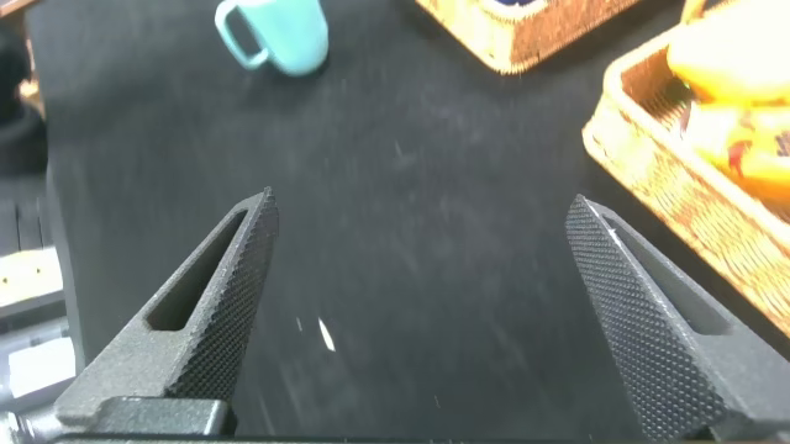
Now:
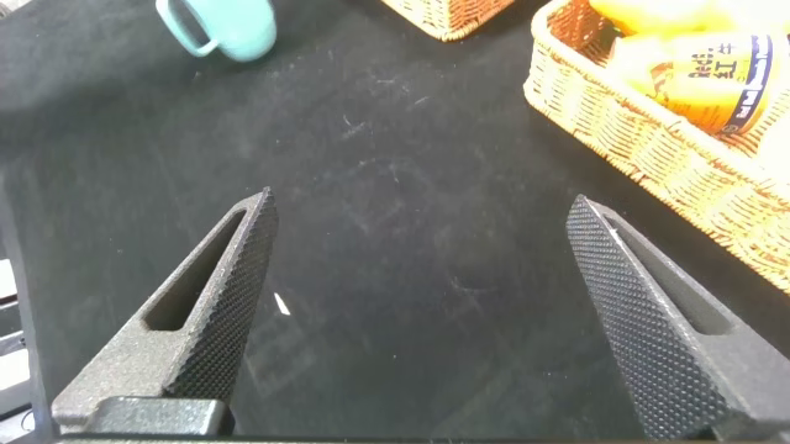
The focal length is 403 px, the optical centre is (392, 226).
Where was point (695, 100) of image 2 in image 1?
[771, 179]
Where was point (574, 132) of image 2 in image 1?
[633, 190]
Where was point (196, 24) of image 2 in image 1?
[248, 31]
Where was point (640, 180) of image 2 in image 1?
[699, 251]
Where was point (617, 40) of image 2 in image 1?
[693, 104]
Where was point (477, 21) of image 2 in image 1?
[537, 56]
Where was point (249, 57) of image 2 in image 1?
[300, 72]
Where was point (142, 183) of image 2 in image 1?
[188, 191]
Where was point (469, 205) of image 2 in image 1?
[520, 254]
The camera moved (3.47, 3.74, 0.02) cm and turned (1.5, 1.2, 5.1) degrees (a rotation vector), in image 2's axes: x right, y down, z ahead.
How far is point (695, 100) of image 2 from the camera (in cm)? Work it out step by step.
In image 1: (771, 179)
Lens distortion: small
Corrected for the turn = (771, 179) rotated by (-1.5, -1.2, -5.1) degrees = (749, 158)
Parallax in y = 158 − 100 = 58 px
Pixels from centre = 158 − 226 = -68 px
Depth = (focal length × move down − pixels from centre × move ahead) / parallax = (403 × 3.74 − (-68) × 0.02) / 58 = (1507.22 − (-1.36)) / 58 = 1508.58 / 58 = 26.0 cm
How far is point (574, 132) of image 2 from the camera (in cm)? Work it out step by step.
In image 1: (633, 190)
Lens distortion: small
Corrected for the turn = (633, 190) rotated by (-1.5, -1.2, -5.1) degrees = (617, 180)
Parallax in y = 180 − 132 = 48 px
Pixels from centre = 180 − 226 = -46 px
Depth = (focal length × move down − pixels from centre × move ahead) / parallax = (403 × 3.74 − (-46) × 0.02) / 48 = (1507.22 − (-0.92)) / 48 = 1508.14 / 48 = 31.4 cm
